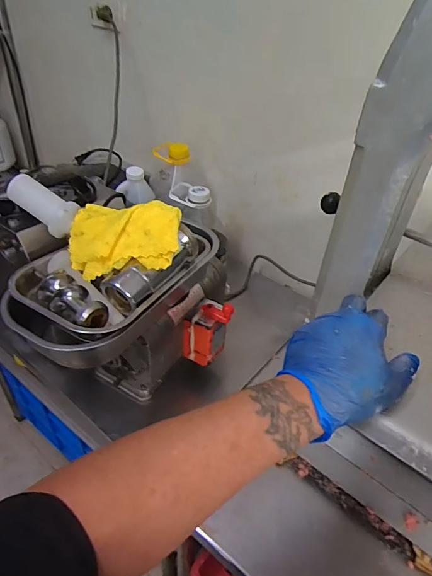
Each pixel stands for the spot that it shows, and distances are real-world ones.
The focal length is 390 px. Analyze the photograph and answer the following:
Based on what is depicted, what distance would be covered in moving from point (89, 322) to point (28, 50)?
1345 mm

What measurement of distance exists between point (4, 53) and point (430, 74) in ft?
5.142

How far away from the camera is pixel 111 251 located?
0.589 m

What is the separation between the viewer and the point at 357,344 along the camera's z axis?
0.344 metres

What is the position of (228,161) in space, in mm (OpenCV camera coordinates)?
(33, -345, 1058)

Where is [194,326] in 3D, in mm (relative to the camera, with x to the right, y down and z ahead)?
(-40, 72, 739)

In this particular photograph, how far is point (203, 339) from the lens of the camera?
2.451 feet

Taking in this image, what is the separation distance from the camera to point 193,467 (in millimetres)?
298

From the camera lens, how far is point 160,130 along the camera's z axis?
112.1 cm

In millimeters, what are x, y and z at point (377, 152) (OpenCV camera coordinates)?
(165, -138, 397)

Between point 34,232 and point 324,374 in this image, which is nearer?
point 324,374

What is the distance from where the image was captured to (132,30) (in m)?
0.993

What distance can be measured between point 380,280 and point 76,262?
447 millimetres

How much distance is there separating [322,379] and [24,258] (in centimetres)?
54.5

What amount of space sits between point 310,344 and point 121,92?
3.073ft

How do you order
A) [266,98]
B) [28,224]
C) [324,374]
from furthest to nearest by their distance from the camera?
[266,98]
[28,224]
[324,374]

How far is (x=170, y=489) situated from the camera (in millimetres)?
294

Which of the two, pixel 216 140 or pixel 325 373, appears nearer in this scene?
pixel 325 373

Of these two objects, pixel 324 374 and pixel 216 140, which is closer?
pixel 324 374

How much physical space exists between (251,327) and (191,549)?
570 millimetres

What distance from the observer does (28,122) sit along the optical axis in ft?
5.135

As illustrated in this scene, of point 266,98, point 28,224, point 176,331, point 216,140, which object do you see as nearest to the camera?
point 28,224

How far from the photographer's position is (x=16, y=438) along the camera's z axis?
1542mm
